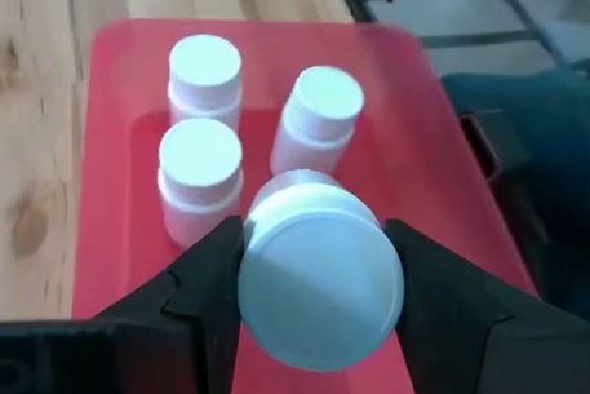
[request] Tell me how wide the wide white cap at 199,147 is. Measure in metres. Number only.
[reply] 0.035
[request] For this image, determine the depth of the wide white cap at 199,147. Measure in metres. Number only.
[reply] 0.188
